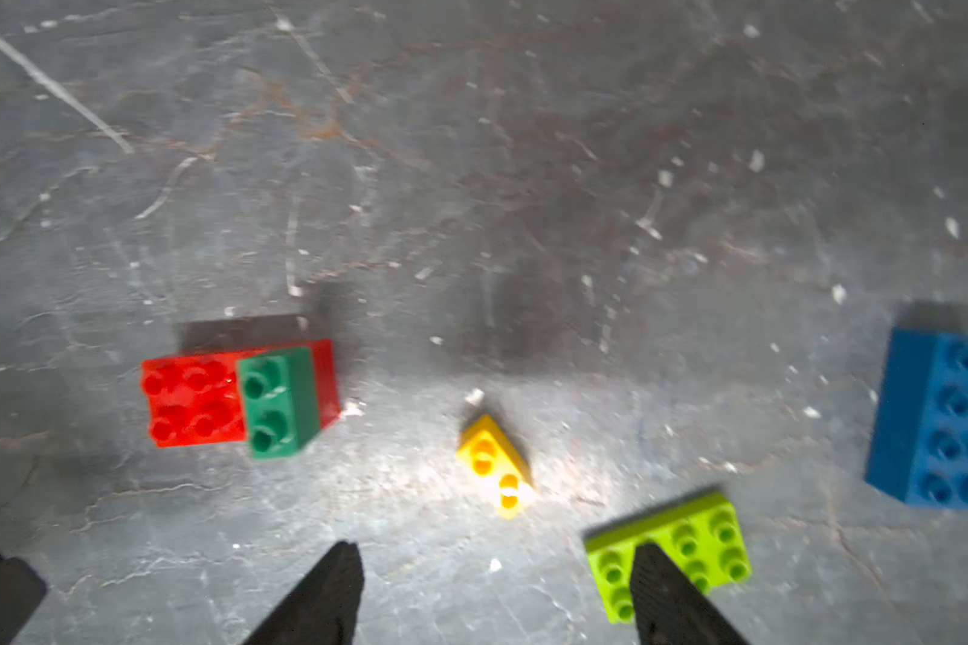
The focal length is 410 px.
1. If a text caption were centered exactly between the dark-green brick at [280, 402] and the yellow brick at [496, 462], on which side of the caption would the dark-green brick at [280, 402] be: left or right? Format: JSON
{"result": "left"}
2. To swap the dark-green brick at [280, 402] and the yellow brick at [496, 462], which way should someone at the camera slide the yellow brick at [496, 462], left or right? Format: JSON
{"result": "left"}
